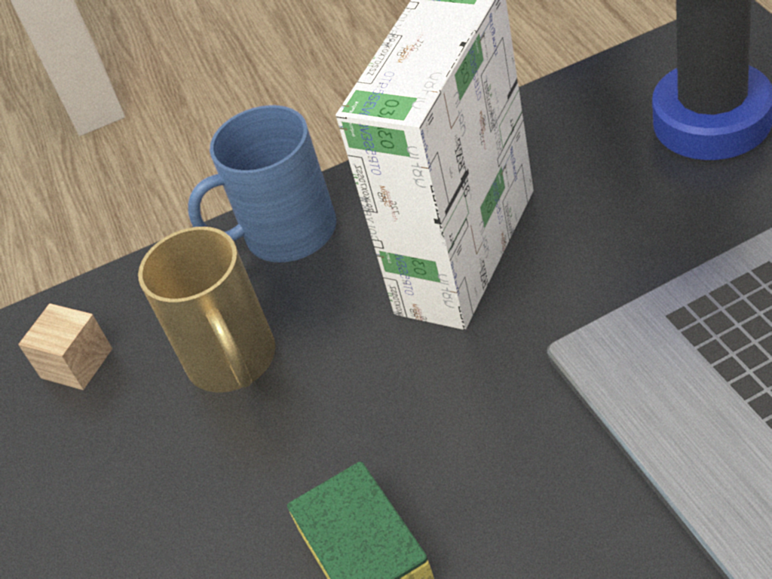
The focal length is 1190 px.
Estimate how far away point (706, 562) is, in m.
0.752
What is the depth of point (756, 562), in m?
0.732
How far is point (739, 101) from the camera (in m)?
0.969
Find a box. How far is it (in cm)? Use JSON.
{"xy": [439, 154], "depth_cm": 80.6}
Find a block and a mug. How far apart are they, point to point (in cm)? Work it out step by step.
Block: pixel (65, 346), depth ~ 92.8 cm
Mug: pixel (274, 194), depth ~ 95.0 cm
Gap across the image ~ 20.1 cm
Depth gap = 95.0 - 92.8 = 2.2 cm
Distance = sqrt(gap across the image**2 + depth gap**2) = sqrt(20.1**2 + 2.2**2) = 20.2 cm
